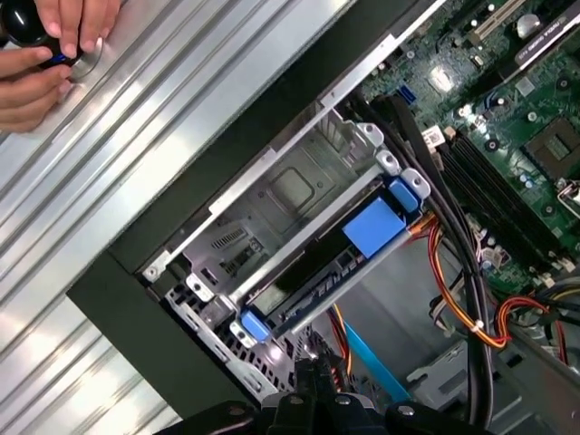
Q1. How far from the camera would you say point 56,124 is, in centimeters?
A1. 35.8 cm

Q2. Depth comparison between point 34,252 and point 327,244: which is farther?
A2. Point 34,252

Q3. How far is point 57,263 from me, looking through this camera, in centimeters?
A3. 37.4 cm

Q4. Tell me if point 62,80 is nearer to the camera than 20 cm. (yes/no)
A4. No

